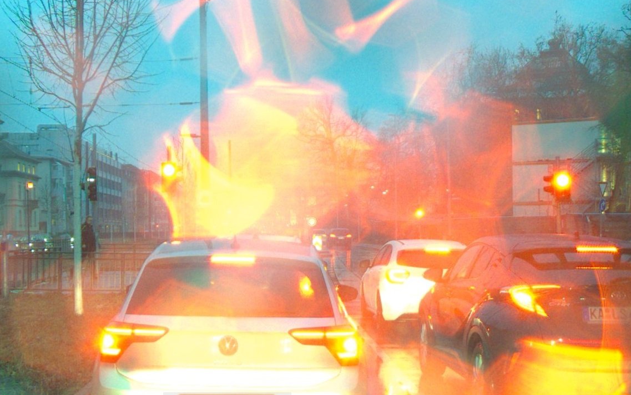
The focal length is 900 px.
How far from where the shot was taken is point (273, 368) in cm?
510

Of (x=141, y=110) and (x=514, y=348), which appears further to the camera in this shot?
(x=141, y=110)

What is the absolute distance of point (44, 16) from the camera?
14.2 metres

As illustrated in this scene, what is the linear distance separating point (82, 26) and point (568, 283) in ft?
32.9

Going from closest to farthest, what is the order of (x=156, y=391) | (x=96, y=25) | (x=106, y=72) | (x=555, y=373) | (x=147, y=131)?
(x=156, y=391) → (x=555, y=373) → (x=96, y=25) → (x=106, y=72) → (x=147, y=131)

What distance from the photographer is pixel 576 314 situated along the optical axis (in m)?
6.69

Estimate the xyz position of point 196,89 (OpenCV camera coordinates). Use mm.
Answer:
(-4195, -3606, 31466)

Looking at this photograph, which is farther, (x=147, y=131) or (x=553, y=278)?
(x=147, y=131)

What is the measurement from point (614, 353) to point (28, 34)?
10.8 m

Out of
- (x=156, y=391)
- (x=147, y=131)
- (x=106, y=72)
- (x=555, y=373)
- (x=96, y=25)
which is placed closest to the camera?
(x=156, y=391)

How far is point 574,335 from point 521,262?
0.65 m

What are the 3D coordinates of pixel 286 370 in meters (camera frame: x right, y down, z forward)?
(-0.16, 0.94, 5.10)

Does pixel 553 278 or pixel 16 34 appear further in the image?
pixel 16 34

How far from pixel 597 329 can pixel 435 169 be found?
24.0 feet

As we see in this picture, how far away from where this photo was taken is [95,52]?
14.3 meters

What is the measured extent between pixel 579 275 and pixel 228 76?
25708 millimetres

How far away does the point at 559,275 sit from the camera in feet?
22.2

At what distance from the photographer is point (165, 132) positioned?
31.4 metres

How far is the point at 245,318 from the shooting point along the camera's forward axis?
16.8ft

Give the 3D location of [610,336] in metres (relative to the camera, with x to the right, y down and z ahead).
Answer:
(2.18, 0.98, 6.64)

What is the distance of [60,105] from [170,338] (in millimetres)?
9937

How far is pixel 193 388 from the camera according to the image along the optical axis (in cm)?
504

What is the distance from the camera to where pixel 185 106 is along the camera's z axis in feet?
104
